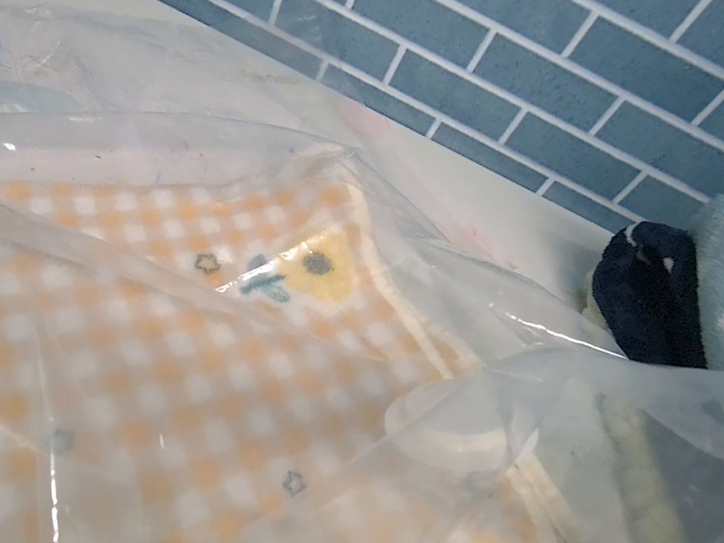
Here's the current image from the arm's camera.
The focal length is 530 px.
The surface at (184, 526) lies at roughly 19.5 centimeters from the camera.
The surface at (512, 16) sits 50.5 centimeters from the camera.
Seen from the camera, of the surface at (485, 201) and the surface at (100, 61) the further one is the surface at (485, 201).
Along the camera's viewing axis, the surface at (265, 156) is 38.4 centimeters out.
Between the surface at (512, 16) and the surface at (485, 201), the distance is 14.2 centimeters.
The range from the camera to the surface at (96, 298) is 24.5 centimeters.
From the lens, the surface at (268, 408) is about 24.7 centimeters away.
The distance separating the surface at (96, 298) and the surface at (265, 156) is roughly 17.5 centimeters.
